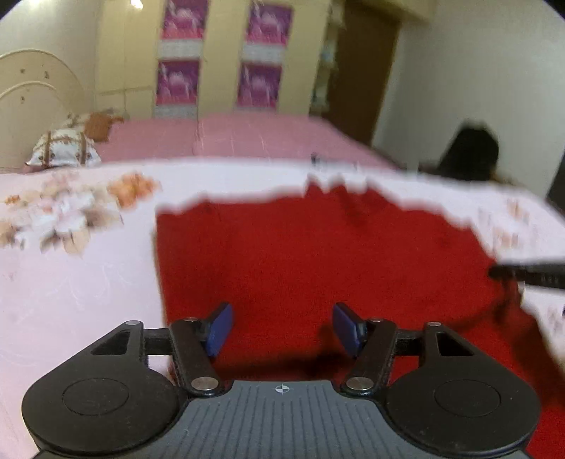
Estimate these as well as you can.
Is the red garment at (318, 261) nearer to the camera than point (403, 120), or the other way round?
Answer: That would be the red garment at (318, 261).
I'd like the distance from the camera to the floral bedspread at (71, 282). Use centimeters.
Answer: Approximately 16.4 cm.
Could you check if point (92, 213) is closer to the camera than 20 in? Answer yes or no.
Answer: Yes
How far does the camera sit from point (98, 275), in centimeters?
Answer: I'd say 17.8 cm.
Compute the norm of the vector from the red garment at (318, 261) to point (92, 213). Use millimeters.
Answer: Around 244 mm.
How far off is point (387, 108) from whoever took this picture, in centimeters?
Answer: Point (387, 108) sits about 299.6 cm away.
